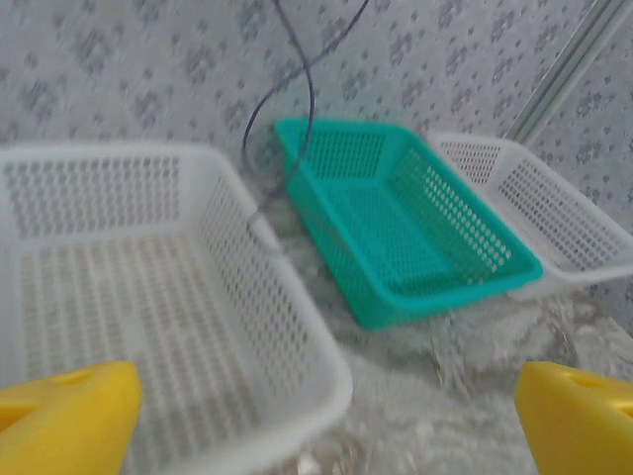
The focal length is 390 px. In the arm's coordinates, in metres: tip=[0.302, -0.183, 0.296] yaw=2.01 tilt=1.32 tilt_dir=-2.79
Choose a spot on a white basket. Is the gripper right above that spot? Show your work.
White basket: at (297, 327)
Going straight down, the gripper lands: below the picture
Gap right in the picture: about 0.034 m
Gap up in the picture: about 0.160 m
Picture right, in the arm's axes = (cos(yaw), sin(yaw)) = (cos(2.01), sin(2.01)) = (-0.425, 0.905)
Picture up, in the arm's axes = (-sin(yaw), cos(yaw)) = (-0.905, -0.425)
Move = gap right * picture right + gap up * picture up = 0.034 * (-0.425, 0.905) + 0.160 * (-0.905, -0.425) = (-0.159, -0.037) m
New position = tip + move = (0.302, -0.183) + (-0.159, -0.037) = (0.143, -0.220) m
Length of the move = sqrt((-0.159)^2 + (-0.037)^2) = 0.163 m
Lined up (within 0.02 m)? 0.163 >= 0.02, so no
